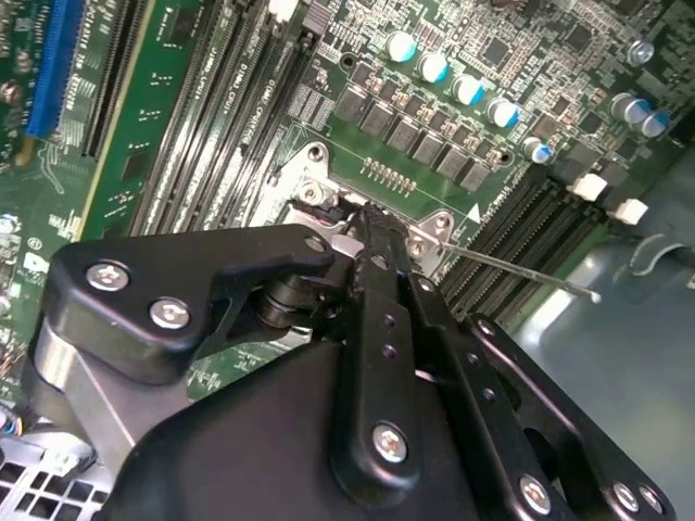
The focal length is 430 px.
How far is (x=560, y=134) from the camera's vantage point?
0.153m

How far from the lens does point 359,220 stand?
0.151 metres

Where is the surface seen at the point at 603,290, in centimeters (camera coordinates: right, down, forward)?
(10.3, 1.3, 17.0)

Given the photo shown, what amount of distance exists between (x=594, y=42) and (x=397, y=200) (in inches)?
3.21

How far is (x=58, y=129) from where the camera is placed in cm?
15.0

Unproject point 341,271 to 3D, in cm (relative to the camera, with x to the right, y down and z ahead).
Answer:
(-0.1, 0.4, 11.9)

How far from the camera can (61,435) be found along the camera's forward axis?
24.9cm

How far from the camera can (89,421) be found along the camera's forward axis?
66 millimetres

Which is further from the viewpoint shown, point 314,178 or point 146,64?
point 314,178

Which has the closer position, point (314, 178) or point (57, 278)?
point (57, 278)

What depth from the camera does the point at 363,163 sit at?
0.514 feet

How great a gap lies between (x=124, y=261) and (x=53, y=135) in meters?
0.110

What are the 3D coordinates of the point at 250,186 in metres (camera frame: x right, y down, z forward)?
(-0.035, -0.027, 0.159)

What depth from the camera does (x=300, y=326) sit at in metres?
0.110

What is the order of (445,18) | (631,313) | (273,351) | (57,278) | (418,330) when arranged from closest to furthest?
(57,278), (418,330), (445,18), (631,313), (273,351)

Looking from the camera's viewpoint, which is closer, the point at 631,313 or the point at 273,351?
the point at 631,313

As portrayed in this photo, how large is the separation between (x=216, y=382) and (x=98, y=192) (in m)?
0.117

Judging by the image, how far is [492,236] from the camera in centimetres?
16.9

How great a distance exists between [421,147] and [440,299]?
2.11 inches

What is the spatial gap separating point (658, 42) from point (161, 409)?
0.176 m

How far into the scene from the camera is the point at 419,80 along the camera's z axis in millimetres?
143

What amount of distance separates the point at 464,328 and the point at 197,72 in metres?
0.114

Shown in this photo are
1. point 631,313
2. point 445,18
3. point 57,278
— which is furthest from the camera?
point 631,313
